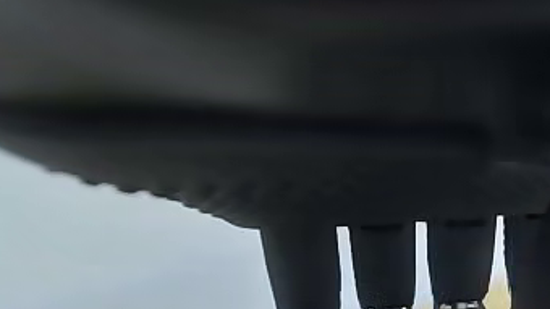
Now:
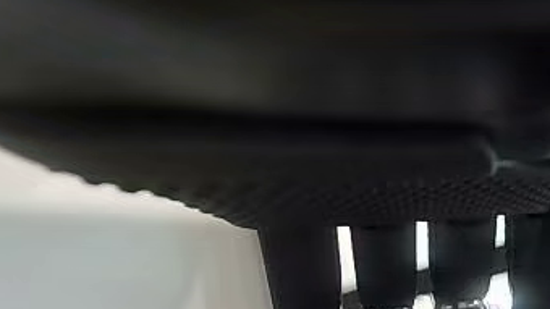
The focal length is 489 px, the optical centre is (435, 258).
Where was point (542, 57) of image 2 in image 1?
on the gripper
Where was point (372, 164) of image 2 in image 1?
on the gripper
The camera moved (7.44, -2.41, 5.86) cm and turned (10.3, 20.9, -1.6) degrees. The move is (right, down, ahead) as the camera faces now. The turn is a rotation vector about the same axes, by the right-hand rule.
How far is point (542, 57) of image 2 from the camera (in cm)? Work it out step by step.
Same point in image 1: it moves with the camera, so can't triangulate
Depth by eye ≈ 5.4 cm
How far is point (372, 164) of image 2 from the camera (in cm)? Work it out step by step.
Same point in image 1: it moves with the camera, so can't triangulate
Depth by eye ≈ 6.8 cm
